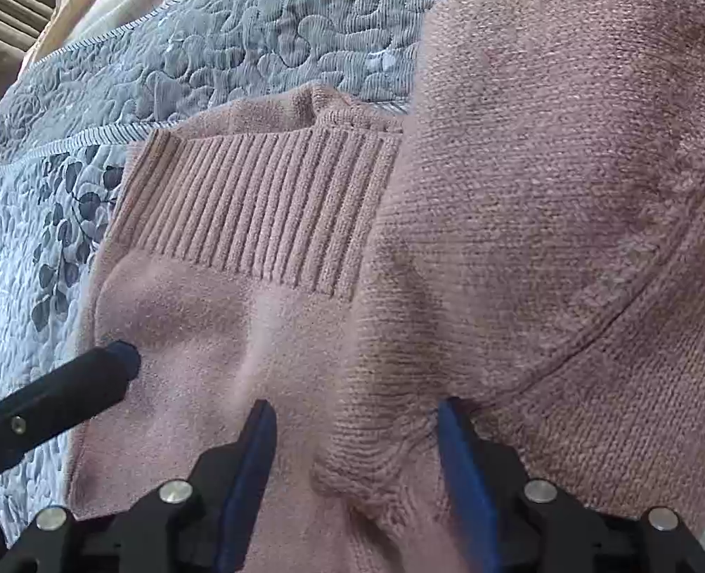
Q: How far from the surface at (199, 379) is the surface at (433, 326)? No need to be exact.
A: It's about 132 mm.
Q: Can you estimate how far the surface at (3, 183) is from the surface at (423, 160)? No need to be exact.
A: approx 539 mm
Q: Which is at a greater distance from the camera, the surface at (663, 517) or the surface at (199, 379)?
A: The surface at (199, 379) lies farther out.
Q: Which of the surface at (3, 183) and the surface at (189, 340) is the camera farther from?
A: the surface at (3, 183)
Q: Along the viewing direction, how far away is the surface at (433, 326)? No need to be exact.
A: The surface at (433, 326) sits about 129 mm away.
Q: Depth estimate for the surface at (423, 160), please. No need to be exact.
A: Close to 127 mm.
Q: Please report the distance between the lens and the surface at (535, 256). No need to be exact.
A: The depth is 110 mm.
